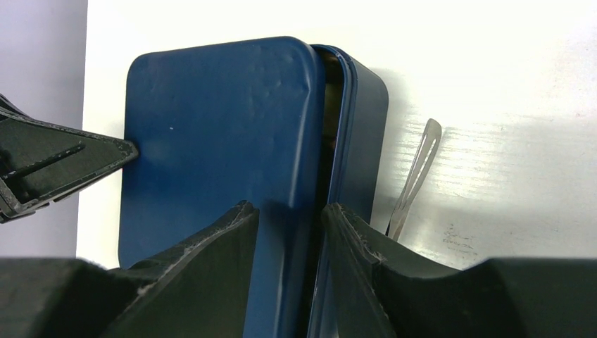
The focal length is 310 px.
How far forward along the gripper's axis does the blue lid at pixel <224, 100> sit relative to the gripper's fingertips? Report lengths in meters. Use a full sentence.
Along the tool axis, the blue lid at pixel <224, 100> sits beyond the tool tip by 0.057 meters.
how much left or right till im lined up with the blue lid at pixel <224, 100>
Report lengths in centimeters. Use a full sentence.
With respect to the gripper tips, the lateral displacement of the blue lid at pixel <224, 100> is 3.7 centimeters left.
